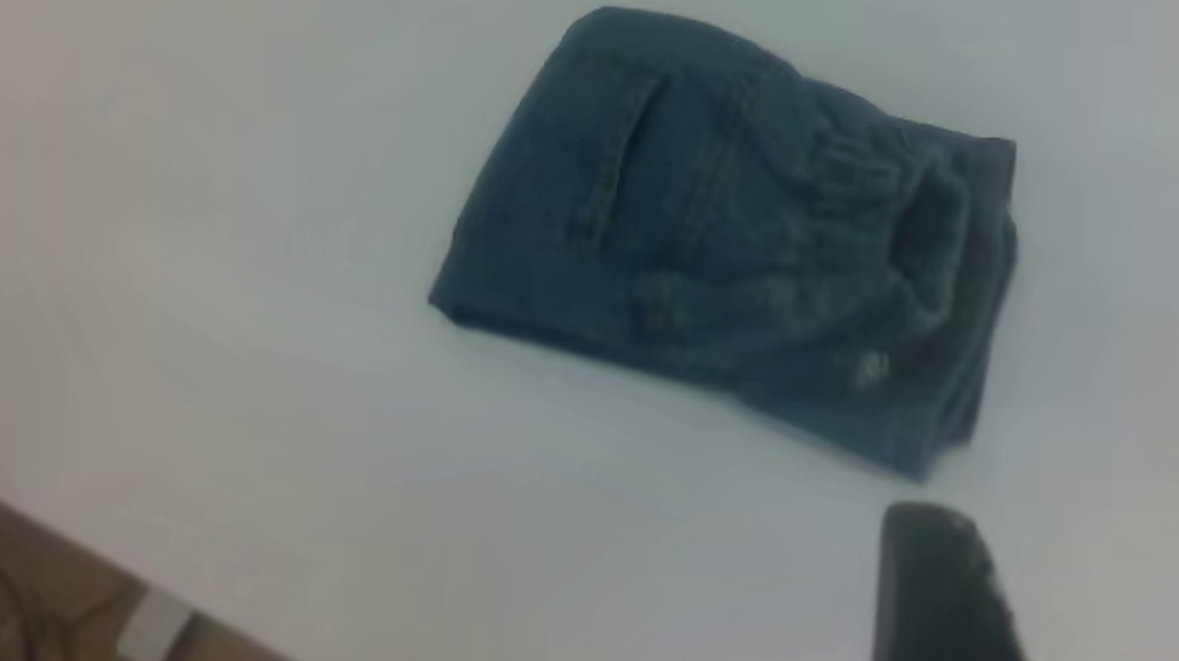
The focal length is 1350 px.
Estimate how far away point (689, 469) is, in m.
0.643
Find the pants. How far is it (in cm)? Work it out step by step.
Position in the image: (687, 225)
Opposite edges: (495, 144), (997, 315)
Apparent size = √((997 - 495)² + (315 - 144)²) = 530 px
Real size ≈ 26.8 cm
Depth = focal length · real size / apparent size = 1350 · 26.8 / 530 = 68.3 cm
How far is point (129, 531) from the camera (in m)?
0.659
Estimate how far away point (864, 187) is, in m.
0.646
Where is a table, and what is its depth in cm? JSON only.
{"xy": [245, 23], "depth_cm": 82.5}
